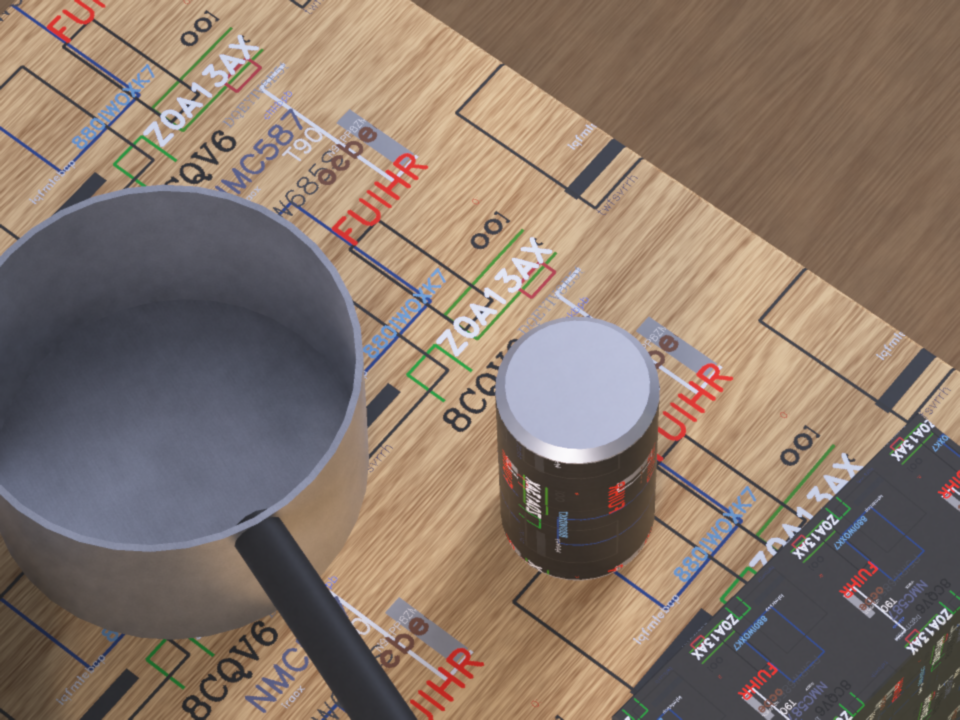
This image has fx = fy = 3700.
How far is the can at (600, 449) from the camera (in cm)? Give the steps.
True size ~ 6.4 cm
Endpoints: (498, 449), (656, 449)
Size in pixels = 656 - 498 = 158 px
Depth = focal length * true size / size in pixels = 3700 * 6.4 / 158 = 149.9 cm
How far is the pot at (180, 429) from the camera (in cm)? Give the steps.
True size ~ 19.1 cm
Endpoints: (145, 186), (210, 635)
Size in pixels = sqrt((210 - 145)**2 + (635 - 186)**2) = 454 px
Depth = focal length * true size / size in pixels = 3700 * 19.1 / 454 = 155.7 cm
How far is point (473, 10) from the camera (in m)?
2.789
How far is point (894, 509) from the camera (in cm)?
134.1
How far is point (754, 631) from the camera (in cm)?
132.0
